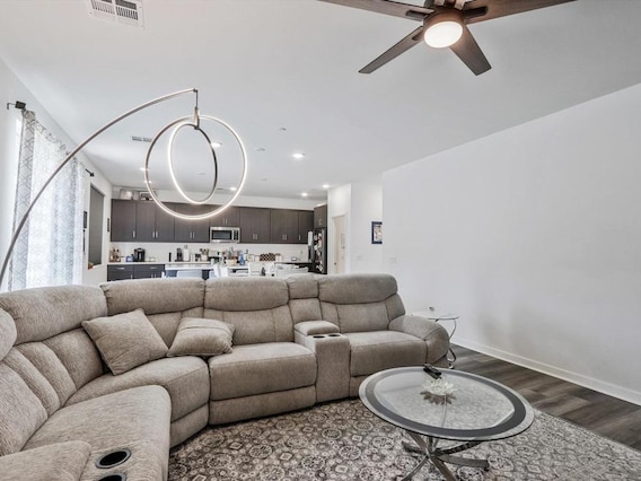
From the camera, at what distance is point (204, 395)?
7.40 ft

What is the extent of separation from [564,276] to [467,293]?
47.1 inches

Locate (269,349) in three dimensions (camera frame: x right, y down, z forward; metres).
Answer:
(-0.40, 0.86, 2.64)

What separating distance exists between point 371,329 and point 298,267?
17.3 ft

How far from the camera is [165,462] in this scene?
4.83 ft

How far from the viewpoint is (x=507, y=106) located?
10.6 ft

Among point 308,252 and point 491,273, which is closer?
point 491,273

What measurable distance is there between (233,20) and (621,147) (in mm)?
3341

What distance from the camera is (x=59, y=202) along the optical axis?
3716 millimetres

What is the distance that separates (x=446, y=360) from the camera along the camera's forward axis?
3088mm

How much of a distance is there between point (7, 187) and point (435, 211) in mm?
4667

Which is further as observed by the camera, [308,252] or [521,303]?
[308,252]

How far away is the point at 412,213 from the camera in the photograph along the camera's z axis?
5284mm

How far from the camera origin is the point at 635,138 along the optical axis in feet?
9.15

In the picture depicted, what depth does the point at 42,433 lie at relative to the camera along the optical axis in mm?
1486

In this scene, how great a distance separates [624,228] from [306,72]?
3042mm

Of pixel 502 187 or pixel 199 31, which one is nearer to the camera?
pixel 199 31

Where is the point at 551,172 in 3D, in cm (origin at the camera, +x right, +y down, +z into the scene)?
(240, -71, 340)

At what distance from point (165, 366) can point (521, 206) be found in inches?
149

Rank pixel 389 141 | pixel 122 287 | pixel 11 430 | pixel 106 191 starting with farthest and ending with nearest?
pixel 106 191 → pixel 389 141 → pixel 122 287 → pixel 11 430

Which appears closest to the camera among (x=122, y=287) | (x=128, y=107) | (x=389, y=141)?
(x=122, y=287)

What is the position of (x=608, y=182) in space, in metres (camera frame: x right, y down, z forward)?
(2.62, -0.53, 2.95)

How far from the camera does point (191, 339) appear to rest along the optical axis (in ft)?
8.02
